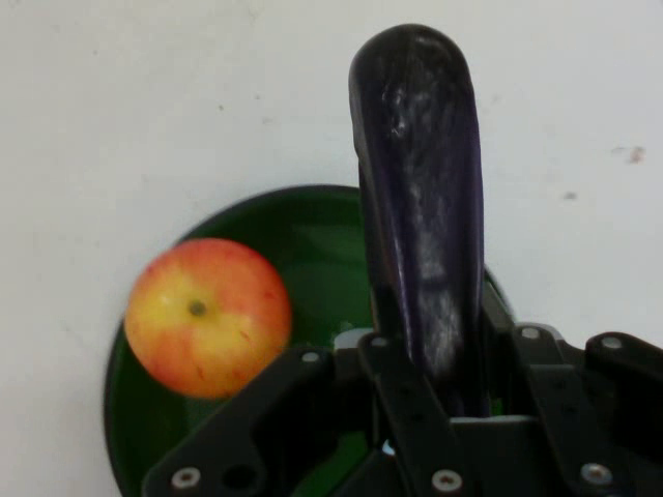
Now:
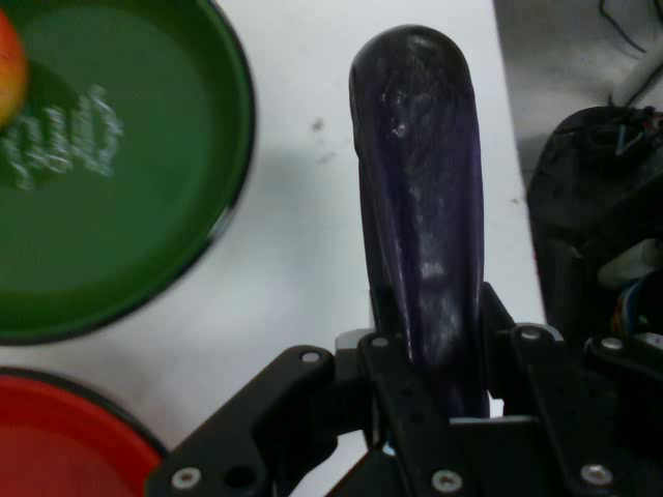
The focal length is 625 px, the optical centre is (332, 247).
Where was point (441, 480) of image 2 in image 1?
on the gripper
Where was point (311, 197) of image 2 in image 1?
hidden
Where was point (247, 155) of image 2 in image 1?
hidden
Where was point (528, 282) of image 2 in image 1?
out of view
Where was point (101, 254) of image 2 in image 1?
out of view
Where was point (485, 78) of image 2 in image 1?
out of view
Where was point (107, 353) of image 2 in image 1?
out of view
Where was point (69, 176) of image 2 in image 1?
hidden
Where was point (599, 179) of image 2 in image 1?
out of view
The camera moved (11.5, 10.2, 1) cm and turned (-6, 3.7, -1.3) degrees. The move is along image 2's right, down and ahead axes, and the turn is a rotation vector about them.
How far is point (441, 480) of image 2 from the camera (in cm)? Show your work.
Same point in image 1: it moves with the camera, so can't triangulate
Depth ≈ 9.3 cm
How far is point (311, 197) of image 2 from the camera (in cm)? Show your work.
Same point in image 1: hidden, so can't triangulate
Depth ≈ 34.0 cm
